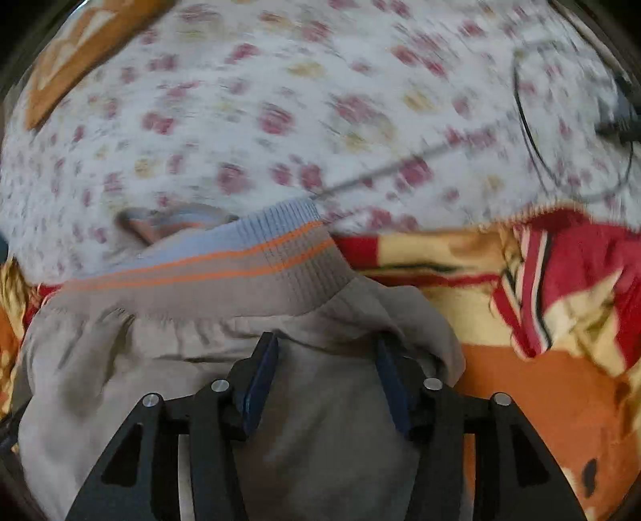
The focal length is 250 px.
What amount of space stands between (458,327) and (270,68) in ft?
0.812

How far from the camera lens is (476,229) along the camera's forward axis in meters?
0.170

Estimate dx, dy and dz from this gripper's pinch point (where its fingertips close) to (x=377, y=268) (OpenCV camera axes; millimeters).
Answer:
(36, -40, 42)

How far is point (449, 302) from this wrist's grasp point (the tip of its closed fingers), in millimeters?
81

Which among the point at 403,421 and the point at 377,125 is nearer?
the point at 403,421

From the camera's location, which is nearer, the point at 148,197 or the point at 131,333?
the point at 131,333

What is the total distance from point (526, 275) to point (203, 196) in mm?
259

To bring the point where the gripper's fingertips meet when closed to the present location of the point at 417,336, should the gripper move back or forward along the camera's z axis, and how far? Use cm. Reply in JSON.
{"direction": "back", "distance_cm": 2.6}

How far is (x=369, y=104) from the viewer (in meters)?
0.160

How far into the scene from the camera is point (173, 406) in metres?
0.065

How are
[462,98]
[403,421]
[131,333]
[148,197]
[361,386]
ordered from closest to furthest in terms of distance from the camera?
[403,421] < [361,386] < [131,333] < [462,98] < [148,197]

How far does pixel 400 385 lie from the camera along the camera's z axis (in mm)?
78

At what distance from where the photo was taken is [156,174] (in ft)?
0.581

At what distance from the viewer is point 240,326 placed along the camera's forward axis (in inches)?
4.92

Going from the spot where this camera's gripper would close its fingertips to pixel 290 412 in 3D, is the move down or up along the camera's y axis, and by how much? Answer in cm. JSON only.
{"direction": "down", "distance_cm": 2.2}

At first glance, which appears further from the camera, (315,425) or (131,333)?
(131,333)

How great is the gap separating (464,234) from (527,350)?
101 mm

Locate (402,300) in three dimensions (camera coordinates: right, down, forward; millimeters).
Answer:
(36, 13, 111)

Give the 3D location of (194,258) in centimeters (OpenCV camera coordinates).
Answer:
(-7.7, -0.9, 13.2)

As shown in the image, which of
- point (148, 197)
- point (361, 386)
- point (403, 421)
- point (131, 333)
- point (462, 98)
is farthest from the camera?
point (148, 197)

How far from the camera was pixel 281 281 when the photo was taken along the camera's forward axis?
0.122 m

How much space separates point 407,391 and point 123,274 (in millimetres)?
193

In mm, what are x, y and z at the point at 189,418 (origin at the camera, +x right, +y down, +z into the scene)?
(-44, 47, 62)

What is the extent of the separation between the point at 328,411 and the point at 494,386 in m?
0.087

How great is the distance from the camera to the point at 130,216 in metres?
0.185

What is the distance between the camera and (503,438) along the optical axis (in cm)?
4.7

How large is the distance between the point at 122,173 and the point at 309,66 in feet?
0.693
